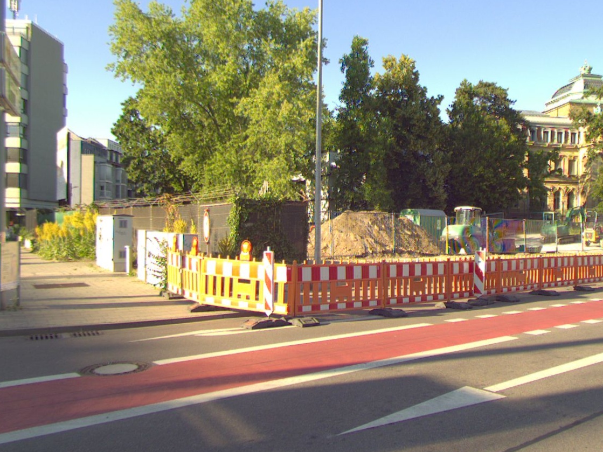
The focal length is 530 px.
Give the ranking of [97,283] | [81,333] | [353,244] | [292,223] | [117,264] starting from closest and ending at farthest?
[81,333], [97,283], [292,223], [117,264], [353,244]

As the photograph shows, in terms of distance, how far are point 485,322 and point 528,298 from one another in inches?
180

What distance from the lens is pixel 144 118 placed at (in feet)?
162

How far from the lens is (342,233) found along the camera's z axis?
24.1 metres

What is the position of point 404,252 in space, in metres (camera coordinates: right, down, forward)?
(4.72, 1.17, 24.14)

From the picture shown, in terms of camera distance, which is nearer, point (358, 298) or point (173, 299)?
point (173, 299)

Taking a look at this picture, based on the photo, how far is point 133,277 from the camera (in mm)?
16015

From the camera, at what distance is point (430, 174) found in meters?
49.1

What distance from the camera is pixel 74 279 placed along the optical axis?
1550cm

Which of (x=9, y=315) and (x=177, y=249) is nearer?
(x=9, y=315)

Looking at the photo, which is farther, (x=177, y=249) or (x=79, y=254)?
(x=79, y=254)

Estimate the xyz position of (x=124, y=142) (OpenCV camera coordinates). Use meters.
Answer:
(-16.76, -7.66, 52.56)

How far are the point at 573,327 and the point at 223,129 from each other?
3924cm

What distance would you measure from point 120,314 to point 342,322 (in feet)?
13.5

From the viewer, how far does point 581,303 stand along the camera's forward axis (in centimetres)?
1213

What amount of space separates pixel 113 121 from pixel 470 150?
34.2m

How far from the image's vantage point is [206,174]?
44.4 meters

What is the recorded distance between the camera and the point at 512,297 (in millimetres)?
13168

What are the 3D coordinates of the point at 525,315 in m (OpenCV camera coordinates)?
(4.43, 1.70, 10.23)

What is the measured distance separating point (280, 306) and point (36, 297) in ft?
18.7

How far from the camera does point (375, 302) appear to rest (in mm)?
10884

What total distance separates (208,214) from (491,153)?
1549 inches

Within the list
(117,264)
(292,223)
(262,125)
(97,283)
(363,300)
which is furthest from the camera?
(262,125)
